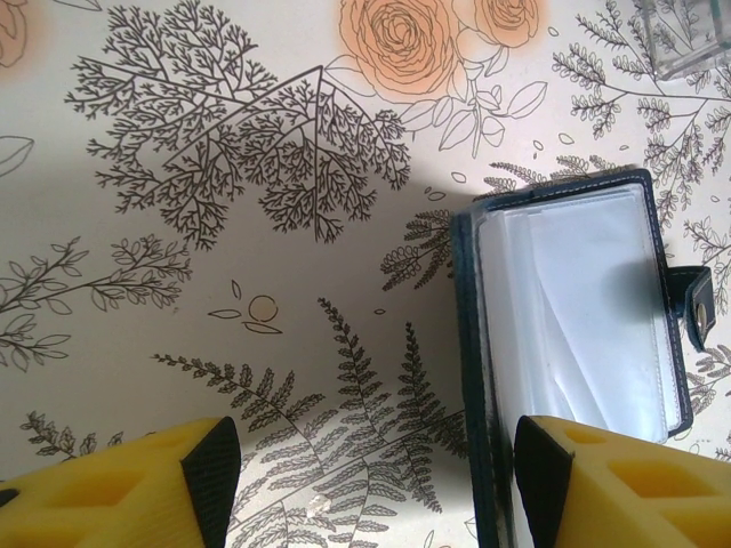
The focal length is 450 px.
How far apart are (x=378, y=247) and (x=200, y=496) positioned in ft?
0.255

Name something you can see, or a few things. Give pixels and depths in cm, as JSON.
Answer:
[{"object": "card holder", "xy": [571, 309], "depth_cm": 14.6}]

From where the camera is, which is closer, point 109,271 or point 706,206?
point 109,271

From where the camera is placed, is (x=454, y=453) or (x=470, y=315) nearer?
(x=470, y=315)

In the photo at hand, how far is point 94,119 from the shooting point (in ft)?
0.333

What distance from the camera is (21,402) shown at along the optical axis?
0.098 metres

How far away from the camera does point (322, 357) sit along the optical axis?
12.4 cm

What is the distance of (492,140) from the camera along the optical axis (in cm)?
14.4

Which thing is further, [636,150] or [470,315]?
[636,150]

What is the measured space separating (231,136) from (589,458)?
10.5cm

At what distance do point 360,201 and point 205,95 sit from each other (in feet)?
0.159

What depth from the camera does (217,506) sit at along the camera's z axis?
8.2 cm

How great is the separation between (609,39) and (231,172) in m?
0.147

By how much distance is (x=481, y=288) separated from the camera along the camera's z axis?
11.4cm

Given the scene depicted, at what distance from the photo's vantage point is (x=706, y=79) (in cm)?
18.5

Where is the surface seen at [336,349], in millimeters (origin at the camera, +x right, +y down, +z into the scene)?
(-9, 21, 125)

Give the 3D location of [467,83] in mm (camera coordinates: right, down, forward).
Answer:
(31, -60, 140)

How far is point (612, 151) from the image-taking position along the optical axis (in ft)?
0.541
